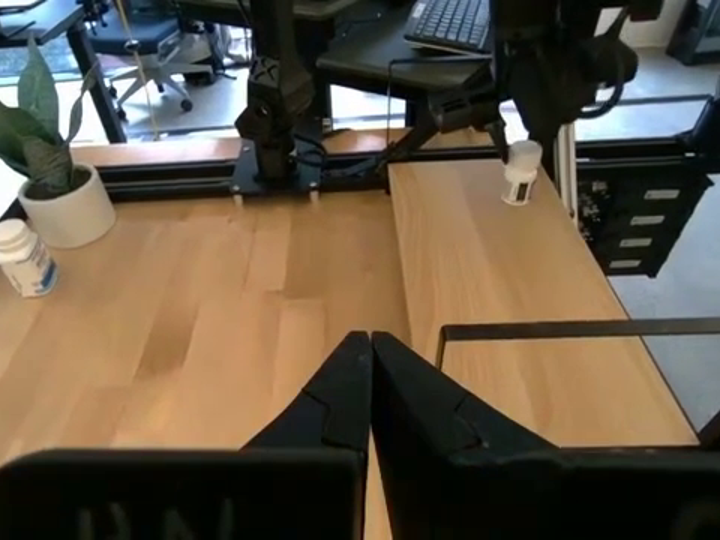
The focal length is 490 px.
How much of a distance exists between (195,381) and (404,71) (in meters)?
0.736

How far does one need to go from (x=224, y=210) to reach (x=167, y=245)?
0.099m

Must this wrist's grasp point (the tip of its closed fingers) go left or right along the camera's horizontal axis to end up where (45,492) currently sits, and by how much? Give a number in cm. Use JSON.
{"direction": "left", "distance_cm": 2.5}

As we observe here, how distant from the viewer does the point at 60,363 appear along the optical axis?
1.601 ft

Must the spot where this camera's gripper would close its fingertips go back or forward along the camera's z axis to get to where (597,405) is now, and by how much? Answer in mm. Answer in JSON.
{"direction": "forward", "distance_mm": 287}

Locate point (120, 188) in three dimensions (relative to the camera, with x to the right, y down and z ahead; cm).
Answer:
(-36.3, -12.4, 70.9)

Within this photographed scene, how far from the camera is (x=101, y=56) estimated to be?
2.682m

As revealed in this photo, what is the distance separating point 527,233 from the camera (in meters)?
0.557

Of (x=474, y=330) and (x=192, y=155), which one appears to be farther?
(x=192, y=155)

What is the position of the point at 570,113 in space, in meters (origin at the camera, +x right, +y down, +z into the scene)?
(0.188, -0.141, 0.449)

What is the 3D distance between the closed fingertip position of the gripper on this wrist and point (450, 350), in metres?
0.343

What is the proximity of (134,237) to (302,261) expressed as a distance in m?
0.244

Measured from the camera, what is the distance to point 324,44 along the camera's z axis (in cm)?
101.0

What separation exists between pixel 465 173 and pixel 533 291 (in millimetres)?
227

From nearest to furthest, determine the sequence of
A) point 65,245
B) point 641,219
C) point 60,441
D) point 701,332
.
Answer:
point 701,332 < point 60,441 < point 65,245 < point 641,219

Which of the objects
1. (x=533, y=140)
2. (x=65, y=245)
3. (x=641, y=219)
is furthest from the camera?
(x=641, y=219)

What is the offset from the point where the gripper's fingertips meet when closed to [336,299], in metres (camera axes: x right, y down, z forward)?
(-0.030, 0.014, 0.447)

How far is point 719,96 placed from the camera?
2.278ft

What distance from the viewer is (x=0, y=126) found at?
0.485 meters

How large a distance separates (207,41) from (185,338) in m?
3.111

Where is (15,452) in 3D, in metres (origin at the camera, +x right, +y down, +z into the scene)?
(-0.313, 0.166, 0.415)

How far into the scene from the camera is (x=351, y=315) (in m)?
0.536

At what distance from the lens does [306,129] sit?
2.645ft

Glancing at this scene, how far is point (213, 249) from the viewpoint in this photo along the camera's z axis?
2.049 ft

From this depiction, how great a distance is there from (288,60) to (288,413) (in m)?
0.582

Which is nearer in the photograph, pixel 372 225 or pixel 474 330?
pixel 474 330

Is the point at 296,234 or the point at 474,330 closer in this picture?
the point at 474,330
